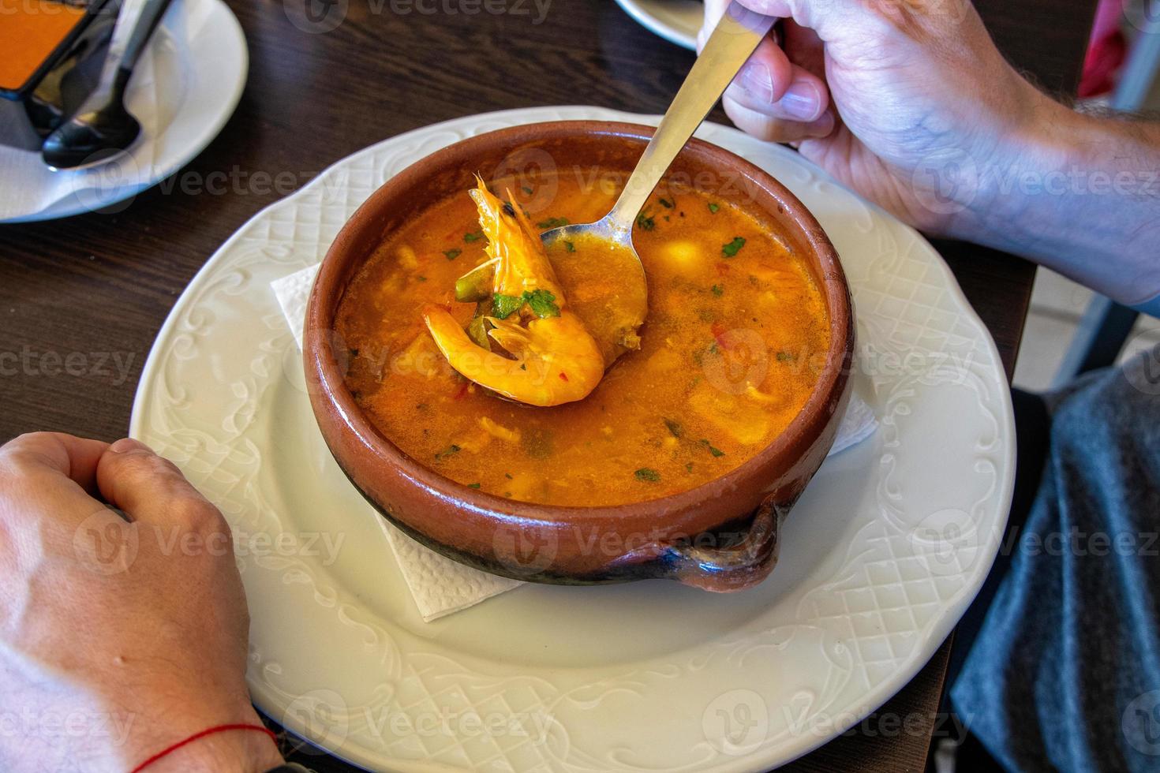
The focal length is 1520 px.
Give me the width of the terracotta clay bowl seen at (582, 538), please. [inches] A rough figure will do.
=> It's about 6 inches across.
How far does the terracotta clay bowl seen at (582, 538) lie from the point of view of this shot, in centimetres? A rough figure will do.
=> It's 44 centimetres away.
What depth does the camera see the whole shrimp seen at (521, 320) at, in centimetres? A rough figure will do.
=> Somewhere near 49 centimetres.
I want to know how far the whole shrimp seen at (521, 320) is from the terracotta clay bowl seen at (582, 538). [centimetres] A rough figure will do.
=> Somewhere around 9 centimetres.
